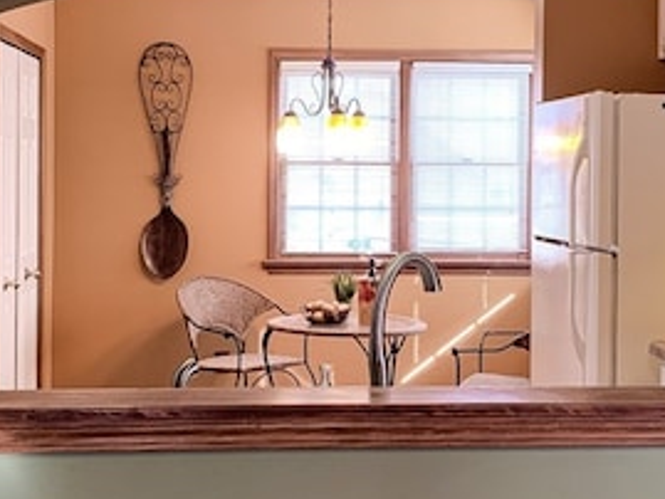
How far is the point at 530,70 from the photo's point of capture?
239 inches

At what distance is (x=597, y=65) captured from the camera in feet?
12.9

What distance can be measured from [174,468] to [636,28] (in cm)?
287

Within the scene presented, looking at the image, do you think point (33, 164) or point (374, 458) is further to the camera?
point (33, 164)

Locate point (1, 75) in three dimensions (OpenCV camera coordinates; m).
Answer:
(-1.40, -0.74, 4.55)

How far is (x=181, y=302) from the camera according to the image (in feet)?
18.1

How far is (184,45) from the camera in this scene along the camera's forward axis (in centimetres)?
594

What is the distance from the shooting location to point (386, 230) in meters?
6.11

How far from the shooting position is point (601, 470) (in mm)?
1720

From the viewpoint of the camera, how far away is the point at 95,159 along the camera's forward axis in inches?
233

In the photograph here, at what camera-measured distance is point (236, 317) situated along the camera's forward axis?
18.8 ft

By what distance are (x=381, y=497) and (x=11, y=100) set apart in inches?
141

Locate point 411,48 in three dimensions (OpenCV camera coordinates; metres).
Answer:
(0.44, -1.13, 6.00)

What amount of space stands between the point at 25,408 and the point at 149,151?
14.5ft

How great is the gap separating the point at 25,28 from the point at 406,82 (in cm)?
210

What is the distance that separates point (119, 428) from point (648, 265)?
2.07m

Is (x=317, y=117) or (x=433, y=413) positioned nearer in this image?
(x=433, y=413)

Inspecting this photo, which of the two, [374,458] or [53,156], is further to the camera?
[53,156]

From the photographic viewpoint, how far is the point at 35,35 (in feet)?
17.3

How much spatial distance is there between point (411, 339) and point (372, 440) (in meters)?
4.42

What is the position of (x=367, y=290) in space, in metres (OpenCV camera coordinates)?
(0.18, 0.21, 5.74)
